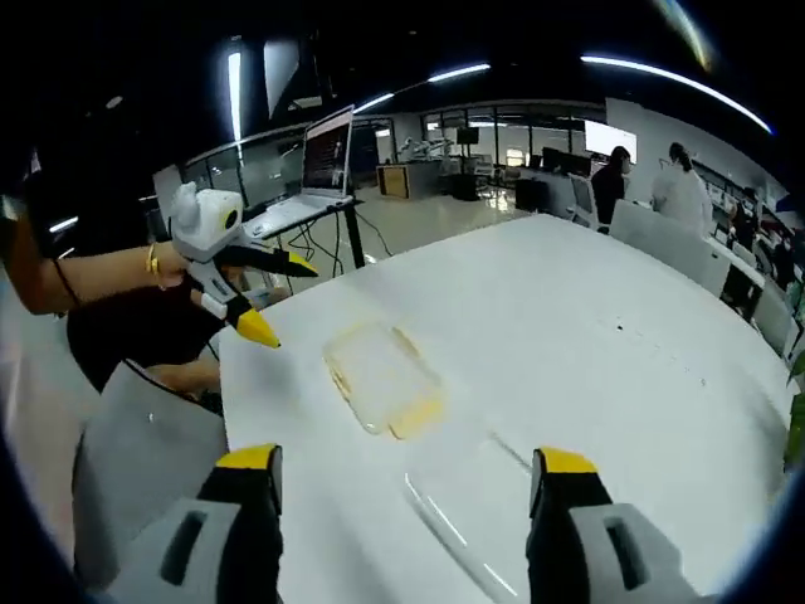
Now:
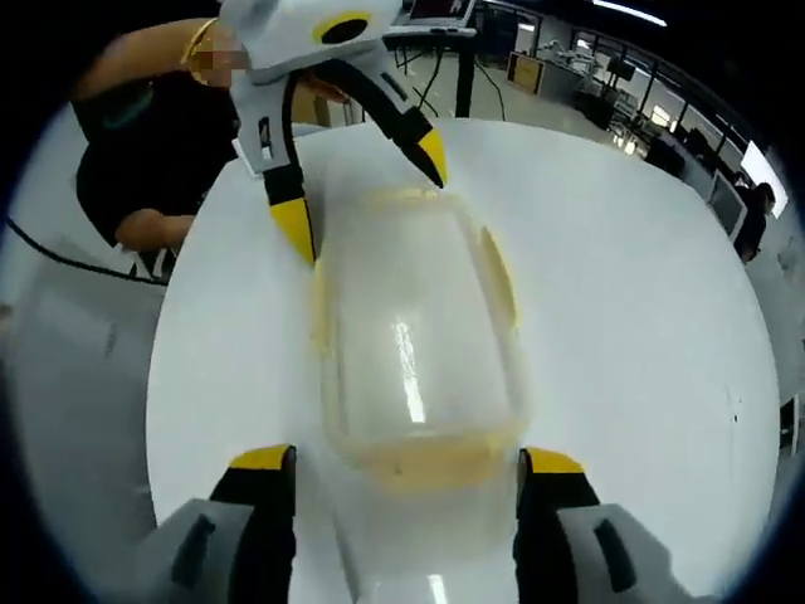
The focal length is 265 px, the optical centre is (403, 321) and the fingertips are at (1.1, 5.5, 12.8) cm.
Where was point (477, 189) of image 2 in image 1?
[387, 312]
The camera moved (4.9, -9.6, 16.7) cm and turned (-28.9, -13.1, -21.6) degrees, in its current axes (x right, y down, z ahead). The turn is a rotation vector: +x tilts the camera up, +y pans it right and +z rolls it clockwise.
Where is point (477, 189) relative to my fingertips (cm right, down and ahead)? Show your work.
Same point in image 1: (387, 312)
Lens distortion: too large to triangulate
Depth by eye ≈ 20.9 cm
Right of the camera ≈ 6.6 cm
Down from the camera ≈ -11.8 cm
Offset = (right, down, depth) - fingertips = (6.6, -11.8, 20.9) - (1.1, 5.5, 12.8) = (5.5, -17.3, 8.1) cm
Between the fingers? no
